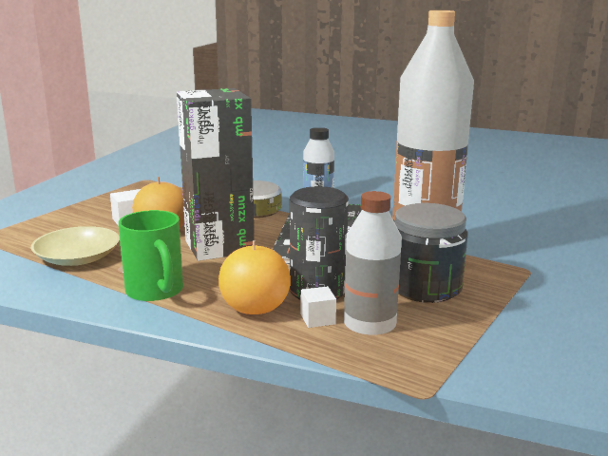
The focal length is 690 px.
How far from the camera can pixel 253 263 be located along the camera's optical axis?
2.396ft

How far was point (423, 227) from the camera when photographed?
0.758m

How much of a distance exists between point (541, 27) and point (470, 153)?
34.1cm

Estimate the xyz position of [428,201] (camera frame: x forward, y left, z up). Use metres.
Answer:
(0.845, -0.153, 0.032)

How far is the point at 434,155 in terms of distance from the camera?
823 mm

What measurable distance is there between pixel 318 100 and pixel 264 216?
2.433 feet

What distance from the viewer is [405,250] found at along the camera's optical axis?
776 millimetres

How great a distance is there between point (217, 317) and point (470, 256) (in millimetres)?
360

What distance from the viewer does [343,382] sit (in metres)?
0.659

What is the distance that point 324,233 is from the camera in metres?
0.753

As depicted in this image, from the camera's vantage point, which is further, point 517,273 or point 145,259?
point 517,273

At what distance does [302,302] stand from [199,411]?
1269 mm

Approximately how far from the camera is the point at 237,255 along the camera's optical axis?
2.442ft

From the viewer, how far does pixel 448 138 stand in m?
0.816

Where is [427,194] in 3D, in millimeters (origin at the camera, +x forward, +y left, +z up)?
(842, -150, 41)

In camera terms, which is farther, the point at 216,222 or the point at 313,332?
the point at 216,222

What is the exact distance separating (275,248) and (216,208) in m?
0.097

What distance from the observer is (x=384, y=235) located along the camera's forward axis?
69.0cm

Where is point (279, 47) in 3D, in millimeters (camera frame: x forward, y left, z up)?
(1703, 60, 444)

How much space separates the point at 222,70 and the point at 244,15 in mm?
153

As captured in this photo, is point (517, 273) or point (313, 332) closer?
point (313, 332)
